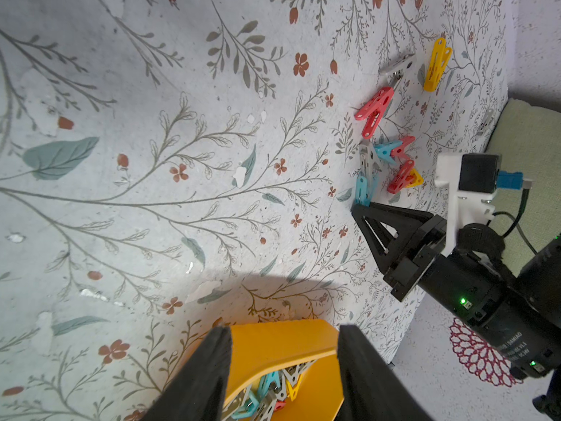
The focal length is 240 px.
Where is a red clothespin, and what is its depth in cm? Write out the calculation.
Position in the image: (403, 178)
Edges: (395, 193), (414, 162)
Apparent size = √((414 − 395)² + (193 − 162)²) = 36 px
Real size ≈ 5.2 cm
Distance = focal length × real size ÷ apparent size = 240 × 5.2 ÷ 36 = 34.7 cm
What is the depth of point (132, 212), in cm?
15.6
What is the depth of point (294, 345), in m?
0.242
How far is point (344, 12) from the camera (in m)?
0.208
